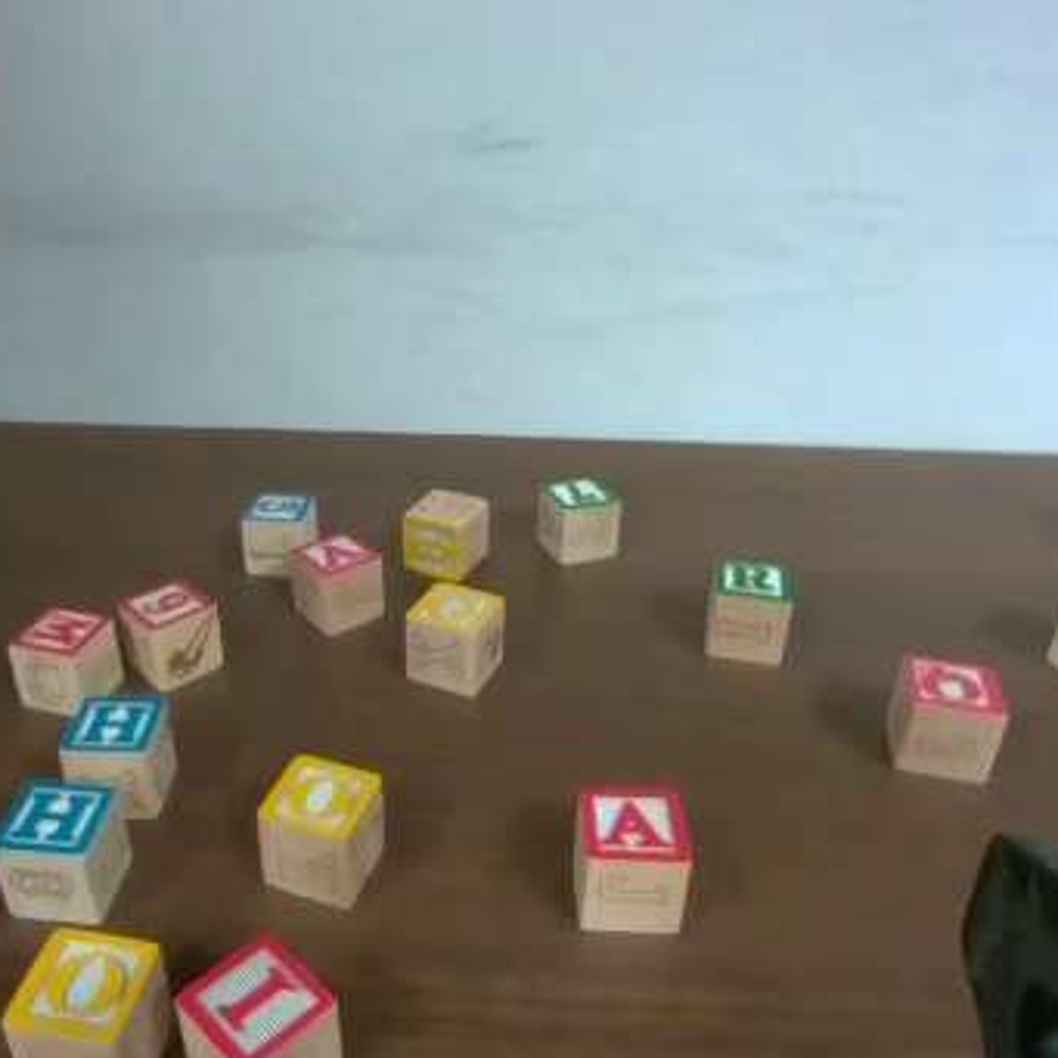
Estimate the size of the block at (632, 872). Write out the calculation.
Real size ≈ 4.1 cm
Edges: (632, 789), (632, 932)
Apparent size = 932 - 789 = 143 px
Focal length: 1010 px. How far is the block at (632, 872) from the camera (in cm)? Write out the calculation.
Distance = focal length × real size / apparent size = 1010 × 4.1 / 143 = 29.0 cm
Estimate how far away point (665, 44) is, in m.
0.505
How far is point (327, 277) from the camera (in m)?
0.586
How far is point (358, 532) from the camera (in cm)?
52.2
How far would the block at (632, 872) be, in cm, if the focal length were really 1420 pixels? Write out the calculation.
Distance = focal length × real size / apparent size = 1420 × 4.1 / 143 = 40.7 cm
